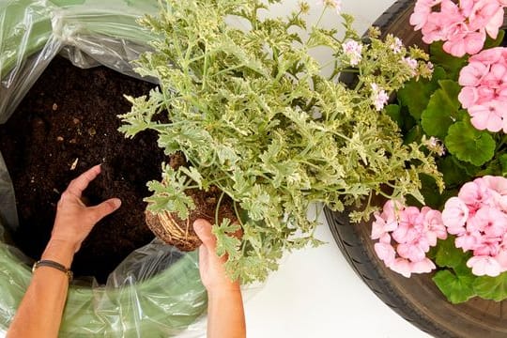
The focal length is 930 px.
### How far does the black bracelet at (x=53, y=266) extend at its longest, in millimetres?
66 millimetres

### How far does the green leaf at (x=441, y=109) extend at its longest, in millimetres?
91 millimetres

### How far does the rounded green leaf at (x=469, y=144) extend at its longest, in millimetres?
78 millimetres

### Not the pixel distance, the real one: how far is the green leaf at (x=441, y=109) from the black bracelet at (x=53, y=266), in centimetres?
68.8 centimetres

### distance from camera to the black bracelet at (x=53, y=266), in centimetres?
155.7 centimetres

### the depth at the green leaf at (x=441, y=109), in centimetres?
145.3 centimetres

